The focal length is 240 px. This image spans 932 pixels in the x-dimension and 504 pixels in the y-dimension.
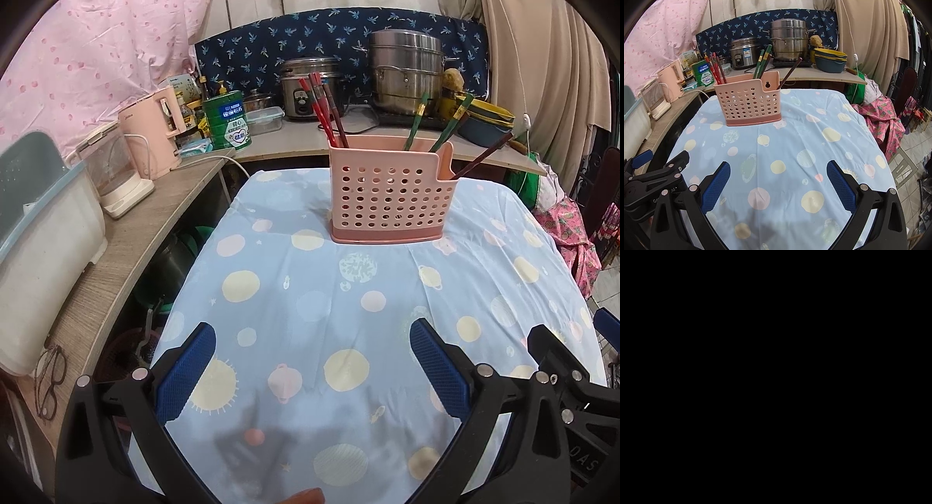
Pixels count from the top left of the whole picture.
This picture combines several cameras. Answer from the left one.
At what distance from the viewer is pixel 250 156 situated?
0.61m

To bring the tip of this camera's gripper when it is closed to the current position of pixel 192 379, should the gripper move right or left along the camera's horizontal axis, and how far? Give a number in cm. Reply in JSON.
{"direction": "left", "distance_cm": 4.8}

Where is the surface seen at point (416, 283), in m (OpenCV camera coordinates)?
(0.136, 0.041, 0.284)

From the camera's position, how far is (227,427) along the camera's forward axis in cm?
17.8

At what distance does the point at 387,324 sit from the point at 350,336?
0.148 ft

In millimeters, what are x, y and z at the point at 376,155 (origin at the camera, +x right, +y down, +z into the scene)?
(75, -111, 253)

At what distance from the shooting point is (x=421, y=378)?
0.657 feet

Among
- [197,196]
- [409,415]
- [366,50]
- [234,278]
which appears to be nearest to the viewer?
[409,415]

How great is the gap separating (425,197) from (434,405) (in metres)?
0.26

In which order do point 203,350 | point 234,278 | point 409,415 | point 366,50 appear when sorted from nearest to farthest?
point 203,350 < point 409,415 < point 234,278 < point 366,50

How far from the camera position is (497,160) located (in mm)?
521

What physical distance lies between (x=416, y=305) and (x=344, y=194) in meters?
0.17

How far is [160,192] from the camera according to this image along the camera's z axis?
1.553ft

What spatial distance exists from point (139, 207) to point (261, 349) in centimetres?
44.2

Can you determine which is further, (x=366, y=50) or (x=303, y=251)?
(x=366, y=50)

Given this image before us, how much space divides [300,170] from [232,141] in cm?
27.9

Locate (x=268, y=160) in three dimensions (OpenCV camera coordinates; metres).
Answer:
(-0.116, -0.253, 0.626)

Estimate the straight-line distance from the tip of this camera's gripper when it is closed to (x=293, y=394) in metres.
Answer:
0.13

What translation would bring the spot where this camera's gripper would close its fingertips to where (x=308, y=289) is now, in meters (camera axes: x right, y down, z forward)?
(-0.003, 0.013, 0.163)

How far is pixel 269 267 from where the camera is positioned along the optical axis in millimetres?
324

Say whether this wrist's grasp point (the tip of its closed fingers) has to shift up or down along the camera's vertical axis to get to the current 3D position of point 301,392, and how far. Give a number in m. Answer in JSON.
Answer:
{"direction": "down", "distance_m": 0.104}

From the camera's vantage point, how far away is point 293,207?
42.0cm

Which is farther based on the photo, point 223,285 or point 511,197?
point 511,197

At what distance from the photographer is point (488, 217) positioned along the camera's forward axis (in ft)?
1.21

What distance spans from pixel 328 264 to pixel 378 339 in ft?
0.40

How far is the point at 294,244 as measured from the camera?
35.2 centimetres

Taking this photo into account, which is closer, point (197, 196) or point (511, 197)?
point (511, 197)
